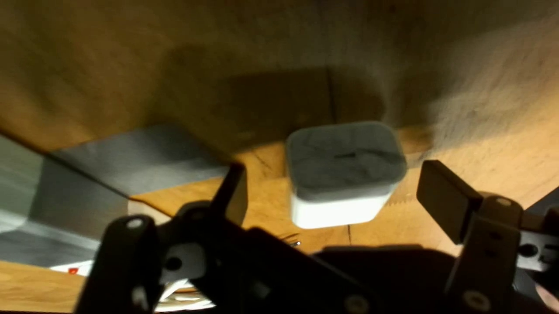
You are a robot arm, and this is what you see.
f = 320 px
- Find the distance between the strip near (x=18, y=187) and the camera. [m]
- Looks like 0.106 meters.
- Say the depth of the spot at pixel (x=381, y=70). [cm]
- It's 9.7 centimeters away.
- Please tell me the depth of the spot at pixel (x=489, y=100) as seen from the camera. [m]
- 0.116 meters from the camera.
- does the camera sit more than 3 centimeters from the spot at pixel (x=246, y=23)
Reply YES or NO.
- YES.
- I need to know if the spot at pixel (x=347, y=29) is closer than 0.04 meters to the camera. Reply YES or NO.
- NO.
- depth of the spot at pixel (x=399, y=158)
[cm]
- I'd estimate 11.6 centimeters.
